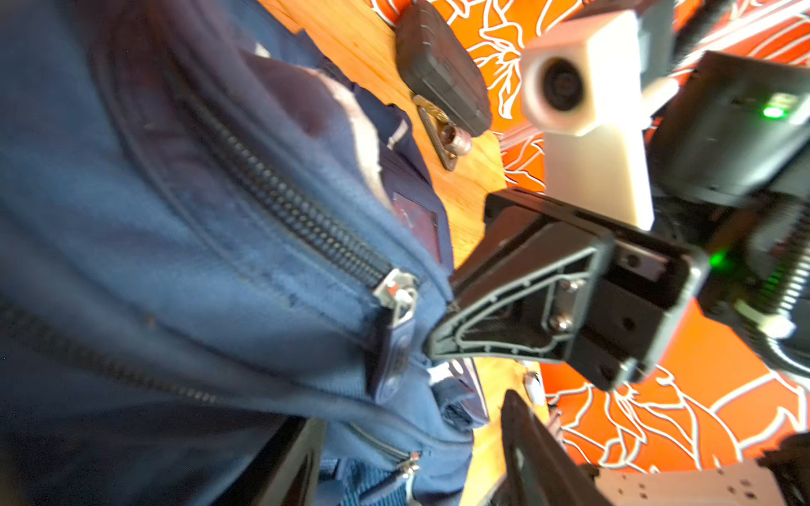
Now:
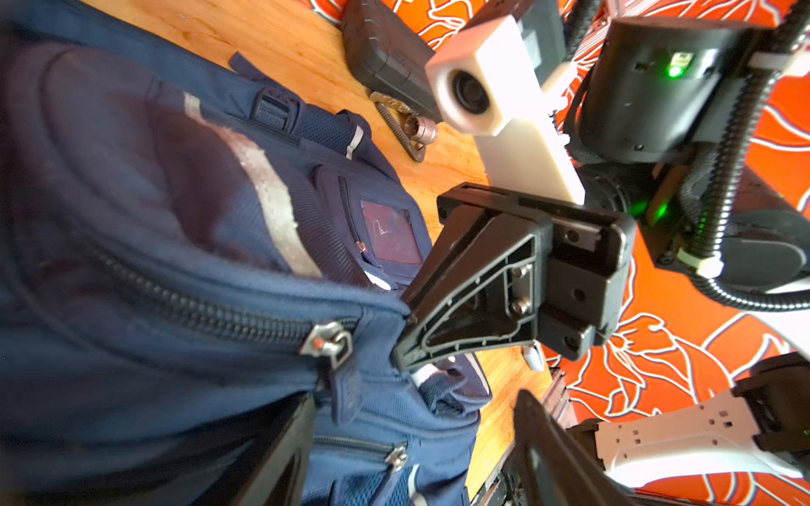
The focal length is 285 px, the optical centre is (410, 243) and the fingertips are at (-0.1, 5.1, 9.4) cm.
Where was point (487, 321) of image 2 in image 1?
[519, 330]
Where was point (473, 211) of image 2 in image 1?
[527, 214]
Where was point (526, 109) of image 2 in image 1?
[619, 115]
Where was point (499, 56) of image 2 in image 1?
[610, 50]
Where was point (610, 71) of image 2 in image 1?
[696, 101]
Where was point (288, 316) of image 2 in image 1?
[375, 248]
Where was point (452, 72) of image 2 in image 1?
[549, 61]
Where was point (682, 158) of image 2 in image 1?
[757, 206]
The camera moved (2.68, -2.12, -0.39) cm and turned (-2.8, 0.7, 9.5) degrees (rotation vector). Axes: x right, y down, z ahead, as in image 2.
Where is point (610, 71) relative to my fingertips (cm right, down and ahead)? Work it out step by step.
In image 1: (696, 101)
Lens distortion: small
Corrected for the turn = (696, 101) rotated by (2.8, -0.7, -9.5) degrees = (669, 39)
Parallax in x = 669 − 610 = 59 px
Pixels from centre = 669 − 410 = 259 px
Depth = (focal length × move right − pixels from centre × move ahead) / parallax = (285 × 2.68 − 259 × (-0.39)) / 59 = (763.8 − (-101.01)) / 59 = 864.81 / 59 = 14.7 cm
Right of the camera ≈ 10.3 cm
Down from the camera ≈ -8.4 cm
Offset = (right, down, depth) − fingertips = (10.3, -8.4, 14.7) − (-0.1, 5.1, 9.4) = (10.4, -13.5, 5.3) cm
Is that point where the fingertips would close? no
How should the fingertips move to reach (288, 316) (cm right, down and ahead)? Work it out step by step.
In image 1: (375, 248)
Lens distortion: small
Corrected for the turn = (375, 248) rotated by (2.8, -0.7, -9.5) degrees = (372, 240)
Parallax in x = 372 − 288 = 84 px
Pixels from centre = 372 − 410 = -38 px
Depth = (focal length × move right − pixels from centre × move ahead) / parallax = (285 × 2.68 − (-38) × (-0.39)) / 84 = (763.8 − 14.82) / 84 = 748.98 / 84 = 8.9 cm
Right of the camera ≈ -3.8 cm
Down from the camera ≈ 2.1 cm
Offset = (right, down, depth) − fingertips = (-3.8, 2.1, 8.9) − (-0.1, 5.1, 9.4) = (-3.7, -3.0, -0.5) cm
Is that point where the fingertips would close? no
